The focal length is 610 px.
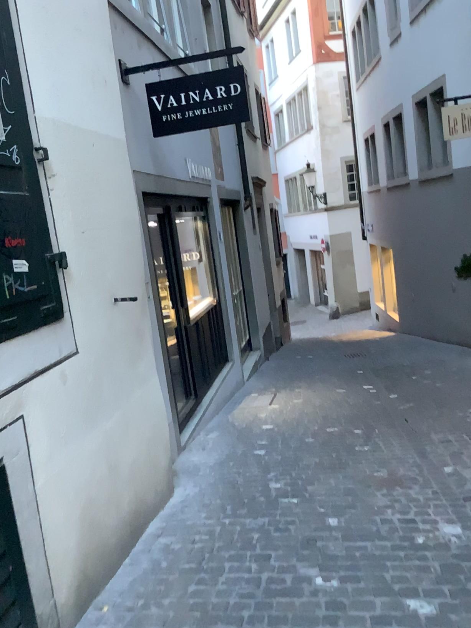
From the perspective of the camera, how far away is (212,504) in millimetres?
3645

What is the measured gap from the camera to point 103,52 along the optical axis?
3.25 m

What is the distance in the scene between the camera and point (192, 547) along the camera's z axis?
3.02m

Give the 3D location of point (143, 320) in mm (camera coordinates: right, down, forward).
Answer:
(-519, 35, 3467)

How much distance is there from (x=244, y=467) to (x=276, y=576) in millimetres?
1714

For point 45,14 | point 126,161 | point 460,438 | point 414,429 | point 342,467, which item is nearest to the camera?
point 45,14

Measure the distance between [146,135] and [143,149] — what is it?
0.11 metres

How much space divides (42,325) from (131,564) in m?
1.28

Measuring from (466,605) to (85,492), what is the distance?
1.56 m

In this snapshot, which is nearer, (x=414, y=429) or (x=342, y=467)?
(x=342, y=467)

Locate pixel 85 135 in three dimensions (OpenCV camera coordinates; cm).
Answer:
(-72, -86, 295)

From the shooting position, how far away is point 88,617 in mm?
2414

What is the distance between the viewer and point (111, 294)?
3.03 meters

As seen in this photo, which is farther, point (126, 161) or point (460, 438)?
point (460, 438)

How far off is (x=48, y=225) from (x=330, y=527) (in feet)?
6.67

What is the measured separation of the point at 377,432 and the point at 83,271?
3.04m

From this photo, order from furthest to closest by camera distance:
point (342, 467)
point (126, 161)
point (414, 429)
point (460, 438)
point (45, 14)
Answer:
1. point (414, 429)
2. point (460, 438)
3. point (342, 467)
4. point (126, 161)
5. point (45, 14)

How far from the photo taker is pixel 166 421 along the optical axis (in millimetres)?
3907

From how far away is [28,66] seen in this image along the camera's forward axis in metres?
2.42

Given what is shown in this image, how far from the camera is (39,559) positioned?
2.16 metres

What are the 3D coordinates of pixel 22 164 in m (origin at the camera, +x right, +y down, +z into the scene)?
(-0.79, -0.55, 2.27)

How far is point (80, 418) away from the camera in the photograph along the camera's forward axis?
2575 mm
